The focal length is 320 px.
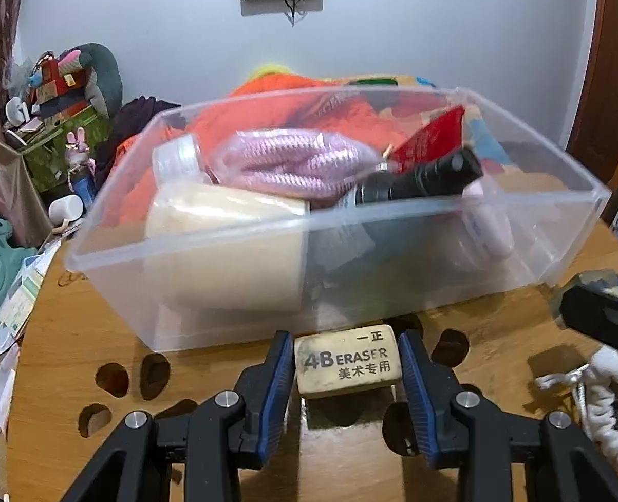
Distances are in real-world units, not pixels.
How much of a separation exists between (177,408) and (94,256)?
0.08 meters

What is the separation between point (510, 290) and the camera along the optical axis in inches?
6.40

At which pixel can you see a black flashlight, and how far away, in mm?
[421,180], 109 mm

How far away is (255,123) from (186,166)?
8.0 cm

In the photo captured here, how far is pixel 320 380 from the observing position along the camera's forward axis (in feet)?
0.35

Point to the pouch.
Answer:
[616, 411]

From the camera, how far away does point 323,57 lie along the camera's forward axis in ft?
4.81

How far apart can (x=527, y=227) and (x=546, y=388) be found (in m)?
0.09

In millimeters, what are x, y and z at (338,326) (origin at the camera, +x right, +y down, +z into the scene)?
(14, 38, 154)

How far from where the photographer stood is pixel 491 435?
56mm

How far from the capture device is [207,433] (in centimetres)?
6.5

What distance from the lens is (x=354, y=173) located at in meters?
0.14

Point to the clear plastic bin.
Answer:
(298, 236)

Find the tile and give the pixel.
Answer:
[588,283]

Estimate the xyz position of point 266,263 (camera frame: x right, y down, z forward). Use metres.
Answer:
(-0.015, 0.004, 0.110)

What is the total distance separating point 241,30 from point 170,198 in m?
1.67

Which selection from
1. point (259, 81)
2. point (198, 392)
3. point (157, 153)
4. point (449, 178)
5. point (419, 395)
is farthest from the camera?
point (259, 81)

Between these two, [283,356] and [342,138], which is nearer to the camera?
[283,356]

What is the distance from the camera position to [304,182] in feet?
0.46

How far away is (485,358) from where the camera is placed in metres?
0.13

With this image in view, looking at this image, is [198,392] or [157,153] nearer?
[198,392]
